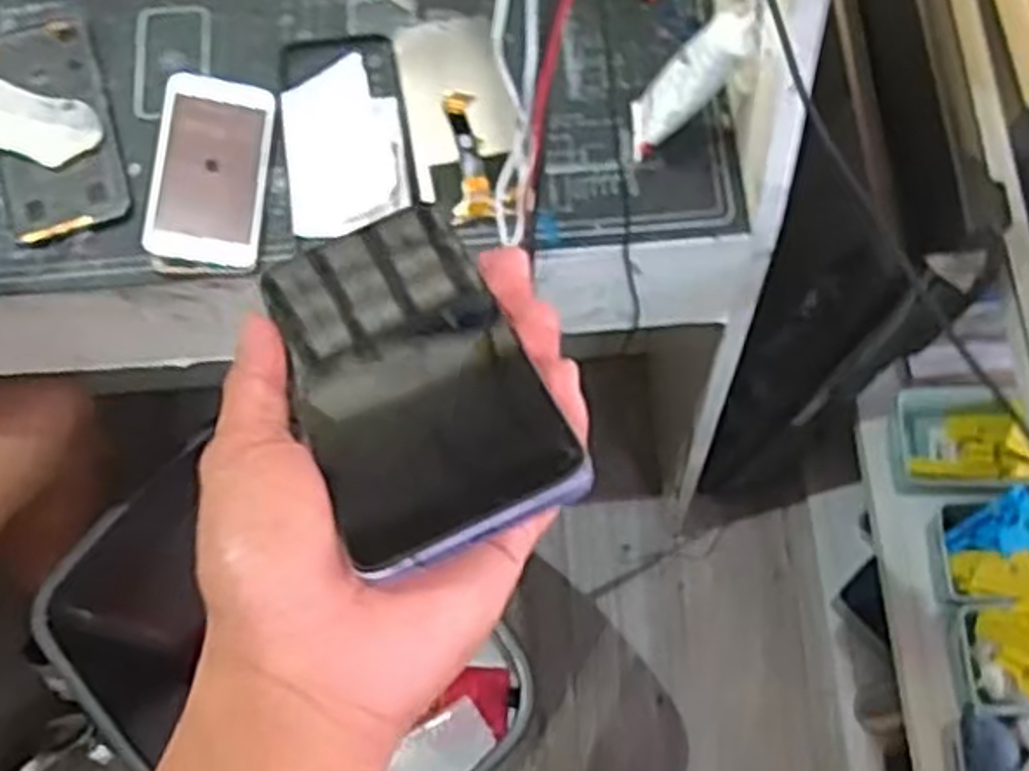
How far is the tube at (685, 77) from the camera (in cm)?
66.3
